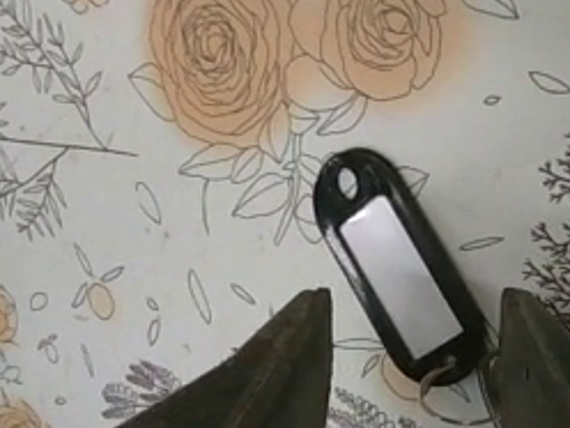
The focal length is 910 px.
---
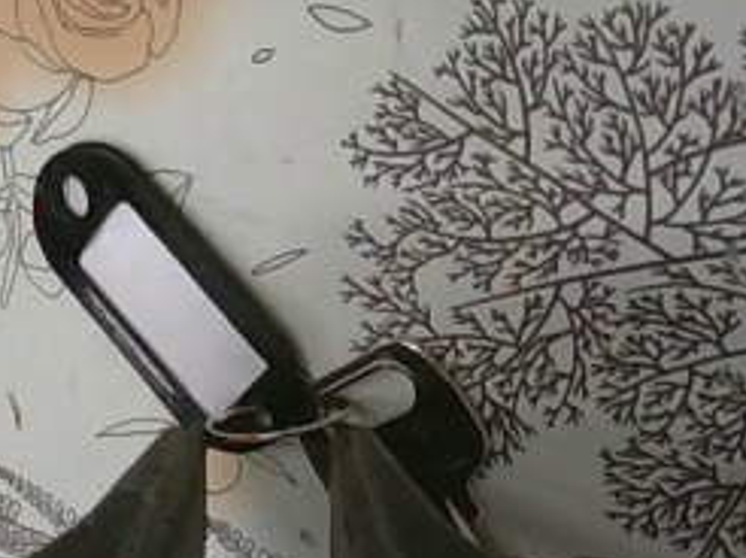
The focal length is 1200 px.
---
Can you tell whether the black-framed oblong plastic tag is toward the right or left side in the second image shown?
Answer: Left
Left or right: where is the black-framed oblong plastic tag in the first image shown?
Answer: Right
